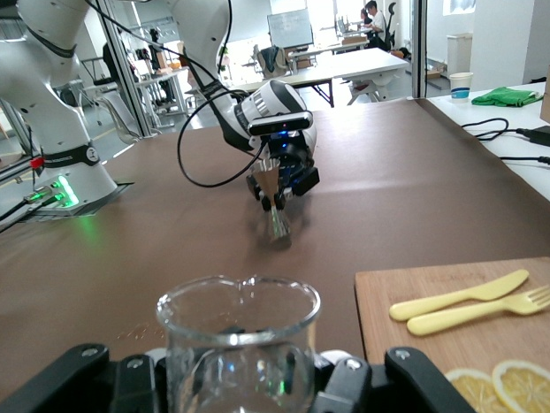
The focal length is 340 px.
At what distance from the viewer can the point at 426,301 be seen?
0.38 m

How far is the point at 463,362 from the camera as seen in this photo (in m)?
0.31

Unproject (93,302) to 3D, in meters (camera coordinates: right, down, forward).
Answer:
(-0.279, 0.148, 0.524)

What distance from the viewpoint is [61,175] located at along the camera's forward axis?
2.777 feet

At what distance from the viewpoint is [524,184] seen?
61.2 centimetres

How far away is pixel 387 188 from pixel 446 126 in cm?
42.8

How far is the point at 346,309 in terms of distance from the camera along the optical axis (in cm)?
42.3

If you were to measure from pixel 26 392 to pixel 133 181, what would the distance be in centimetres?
99.7

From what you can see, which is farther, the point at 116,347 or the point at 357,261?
the point at 357,261

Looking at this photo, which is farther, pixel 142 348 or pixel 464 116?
pixel 464 116

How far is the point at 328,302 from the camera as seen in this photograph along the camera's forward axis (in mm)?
439

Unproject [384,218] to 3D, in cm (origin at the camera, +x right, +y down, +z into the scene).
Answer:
(18.9, 2.2, 59.2)

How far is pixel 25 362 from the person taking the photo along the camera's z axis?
438 mm

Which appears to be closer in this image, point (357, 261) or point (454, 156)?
point (357, 261)

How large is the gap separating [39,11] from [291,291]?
87.1cm

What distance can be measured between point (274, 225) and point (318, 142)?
523 mm

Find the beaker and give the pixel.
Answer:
(238, 343)

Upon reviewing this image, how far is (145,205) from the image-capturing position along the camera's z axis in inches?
32.67
